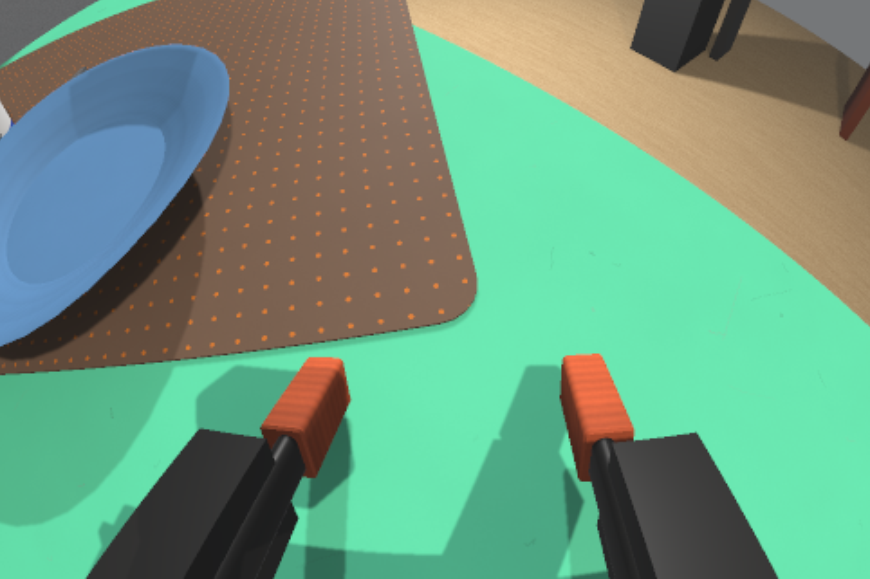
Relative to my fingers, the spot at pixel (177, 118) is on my left.
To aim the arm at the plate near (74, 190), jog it 16.2 centimeters left and 4.4 centimeters up.
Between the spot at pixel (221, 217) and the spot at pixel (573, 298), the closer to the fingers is the spot at pixel (573, 298).
